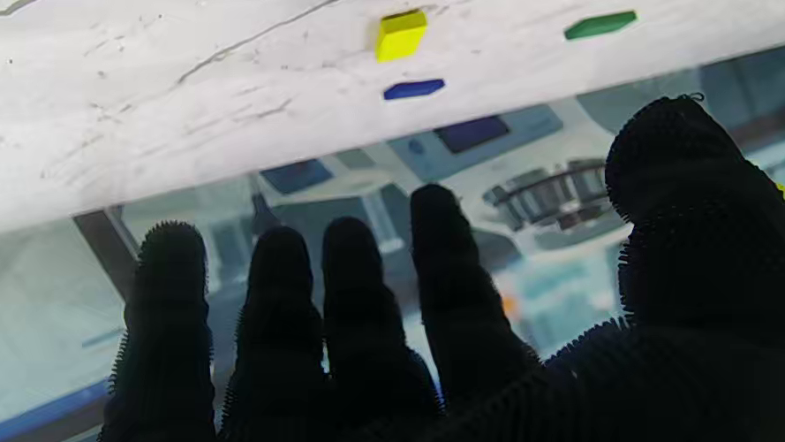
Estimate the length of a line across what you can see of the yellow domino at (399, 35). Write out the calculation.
Actual size ≈ 2.2 cm
Endpoints: (375, 42), (426, 29)
Size in the image = √((426 − 375)² + (42 − 29)²) = 53 px
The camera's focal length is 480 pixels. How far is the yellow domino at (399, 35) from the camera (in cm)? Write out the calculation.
Distance = focal length × actual size / size in the image = 480 × 2.2 / 53 = 19.9 cm
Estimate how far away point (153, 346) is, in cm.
10.9
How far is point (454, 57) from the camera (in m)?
0.271
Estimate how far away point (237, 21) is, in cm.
15.9
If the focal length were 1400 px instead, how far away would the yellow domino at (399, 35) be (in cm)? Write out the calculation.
Distance = focal length × actual size / size in the image = 1400 × 2.2 / 53 = 58.1 cm
